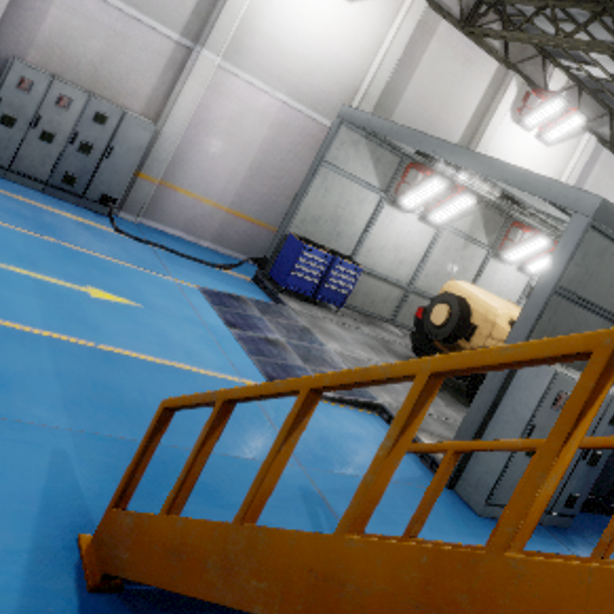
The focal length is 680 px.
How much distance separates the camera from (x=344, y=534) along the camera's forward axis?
3131 mm

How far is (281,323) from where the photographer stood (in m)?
13.0

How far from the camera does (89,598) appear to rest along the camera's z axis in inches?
195

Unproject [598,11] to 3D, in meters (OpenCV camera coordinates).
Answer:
(6.36, -6.47, 13.34)

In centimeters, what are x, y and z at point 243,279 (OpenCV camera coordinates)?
(-126, -69, 1565)

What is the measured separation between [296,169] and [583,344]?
15.3 meters

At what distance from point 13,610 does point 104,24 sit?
41.0 ft

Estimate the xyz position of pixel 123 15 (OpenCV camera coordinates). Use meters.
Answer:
(-3.63, -6.04, 14.31)

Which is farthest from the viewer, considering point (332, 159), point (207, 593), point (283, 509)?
point (332, 159)

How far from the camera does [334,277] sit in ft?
50.7

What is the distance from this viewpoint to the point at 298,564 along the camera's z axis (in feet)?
11.0

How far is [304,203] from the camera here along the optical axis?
15.4 meters

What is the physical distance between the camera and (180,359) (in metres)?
9.52

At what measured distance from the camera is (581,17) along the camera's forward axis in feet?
48.9

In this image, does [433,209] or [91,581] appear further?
[433,209]

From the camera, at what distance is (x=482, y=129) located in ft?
61.0

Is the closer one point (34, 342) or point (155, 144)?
point (34, 342)

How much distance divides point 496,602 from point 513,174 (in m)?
8.58

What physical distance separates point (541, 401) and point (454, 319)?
4.59 metres

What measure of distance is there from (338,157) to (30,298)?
8.02m

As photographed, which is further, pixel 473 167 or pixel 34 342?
pixel 473 167

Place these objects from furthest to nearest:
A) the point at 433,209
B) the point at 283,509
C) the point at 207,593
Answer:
the point at 433,209 > the point at 283,509 > the point at 207,593

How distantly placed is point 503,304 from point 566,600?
11.6 metres
